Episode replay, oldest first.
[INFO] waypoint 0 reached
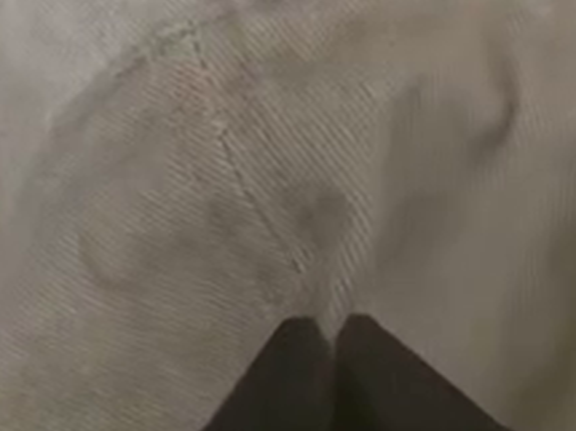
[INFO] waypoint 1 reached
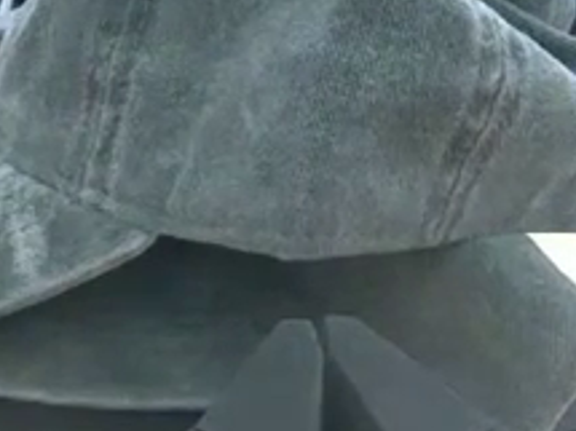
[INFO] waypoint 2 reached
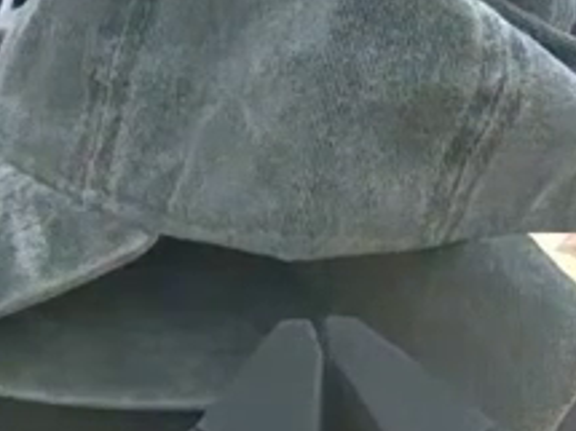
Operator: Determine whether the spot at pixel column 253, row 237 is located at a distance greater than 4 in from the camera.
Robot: yes
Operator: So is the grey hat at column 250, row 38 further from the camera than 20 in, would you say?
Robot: no
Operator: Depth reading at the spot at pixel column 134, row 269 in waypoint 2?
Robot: 8.2 in
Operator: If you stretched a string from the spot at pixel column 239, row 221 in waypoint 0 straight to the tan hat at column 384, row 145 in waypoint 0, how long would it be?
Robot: 0.9 in
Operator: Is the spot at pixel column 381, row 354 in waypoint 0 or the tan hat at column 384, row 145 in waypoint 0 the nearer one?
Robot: the spot at pixel column 381, row 354 in waypoint 0
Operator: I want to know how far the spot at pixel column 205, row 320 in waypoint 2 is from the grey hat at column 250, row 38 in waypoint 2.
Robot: 2.8 in
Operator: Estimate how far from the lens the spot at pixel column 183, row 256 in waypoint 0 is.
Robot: 4.8 in
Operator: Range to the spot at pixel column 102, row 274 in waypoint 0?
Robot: 4.9 in
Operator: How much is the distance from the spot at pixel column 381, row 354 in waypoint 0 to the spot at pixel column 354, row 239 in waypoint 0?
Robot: 1.3 in
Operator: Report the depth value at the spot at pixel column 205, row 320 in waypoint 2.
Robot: 8.0 in
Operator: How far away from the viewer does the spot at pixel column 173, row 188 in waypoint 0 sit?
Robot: 4.8 in
